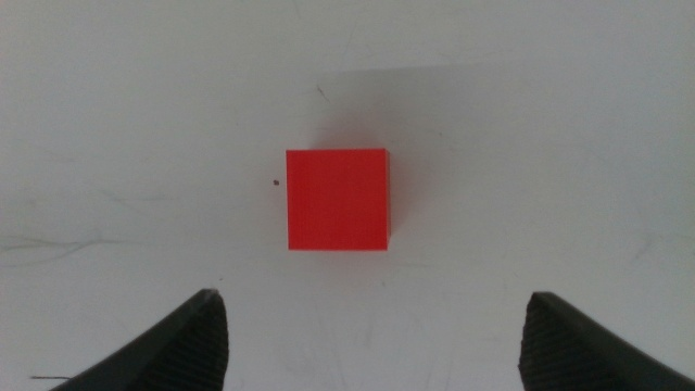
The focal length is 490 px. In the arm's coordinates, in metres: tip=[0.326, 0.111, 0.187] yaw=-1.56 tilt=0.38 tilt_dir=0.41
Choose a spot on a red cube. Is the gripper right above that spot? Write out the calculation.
Red cube: at (338, 201)
Going straight down, the gripper lands at: (403, 246)
Offset right in the picture ≈ -0.030 m
Offset up in the picture ≈ 0.027 m
Picture right, in the arm's axes = (cos(yaw), sin(yaw)) = (cos(-1.56), sin(-1.56)) = (0.011, -1.000)
Picture up, in the arm's axes = (-sin(yaw), cos(yaw)) = (1.000, 0.011)
Move = offset right × picture right + offset up × picture up = -0.030 × (0.011, -1.000) + 0.027 × (1.000, 0.011) = (0.027, 0.030) m
New position = tip + move = (0.326, 0.111) + (0.027, 0.030) = (0.353, 0.141) m
Distance to move = √(0.027² + 0.030²) = 0.040 m
Lined up (within 0.02 m)? 0.040 ≥ 0.02, so no
